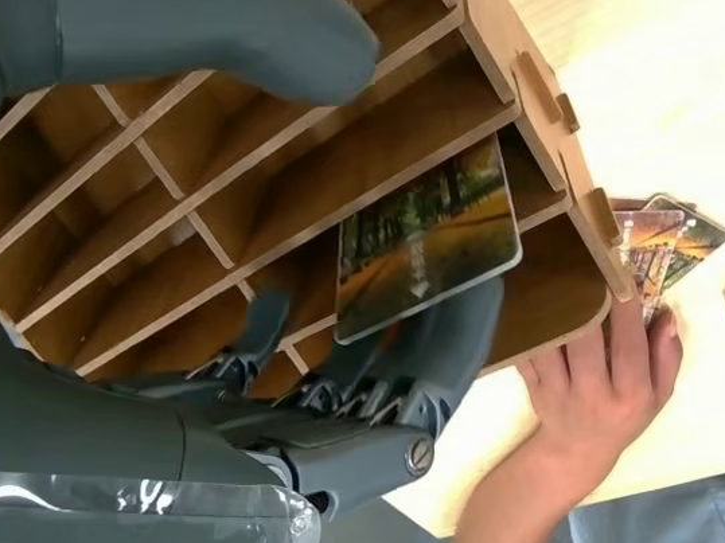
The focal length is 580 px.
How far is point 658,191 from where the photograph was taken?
281 mm

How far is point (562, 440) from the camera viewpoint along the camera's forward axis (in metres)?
0.352

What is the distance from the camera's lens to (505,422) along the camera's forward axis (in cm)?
41.6

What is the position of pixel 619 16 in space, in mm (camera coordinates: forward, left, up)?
(235, -107, 106)

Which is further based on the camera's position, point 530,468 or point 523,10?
point 530,468

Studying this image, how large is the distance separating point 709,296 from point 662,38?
15.7 centimetres

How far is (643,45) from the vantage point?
24.0 centimetres

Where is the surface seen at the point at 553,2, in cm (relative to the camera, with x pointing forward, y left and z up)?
(23.4, -7.9, 11.1)

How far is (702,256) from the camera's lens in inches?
11.76

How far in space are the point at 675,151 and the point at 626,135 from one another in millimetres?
27

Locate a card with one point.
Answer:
(424, 239)

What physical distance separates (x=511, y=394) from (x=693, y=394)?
12.1 centimetres

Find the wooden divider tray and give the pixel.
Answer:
(536, 104)

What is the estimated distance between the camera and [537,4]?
0.235 meters

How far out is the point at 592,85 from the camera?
0.253 metres

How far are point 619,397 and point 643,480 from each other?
174 millimetres

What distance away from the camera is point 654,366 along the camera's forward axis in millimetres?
321
